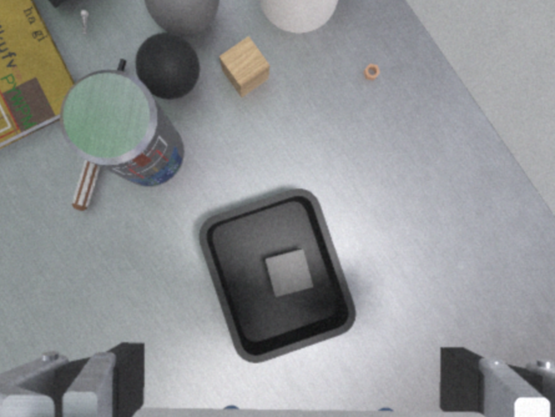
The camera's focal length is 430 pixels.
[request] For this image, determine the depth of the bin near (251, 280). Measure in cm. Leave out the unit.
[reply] 40.6
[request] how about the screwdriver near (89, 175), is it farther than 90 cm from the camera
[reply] no
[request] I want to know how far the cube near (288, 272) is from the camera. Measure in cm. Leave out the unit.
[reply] 37.5
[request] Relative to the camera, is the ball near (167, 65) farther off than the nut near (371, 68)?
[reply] no
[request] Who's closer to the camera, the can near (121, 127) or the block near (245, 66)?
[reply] can
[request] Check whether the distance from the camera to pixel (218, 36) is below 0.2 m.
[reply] no
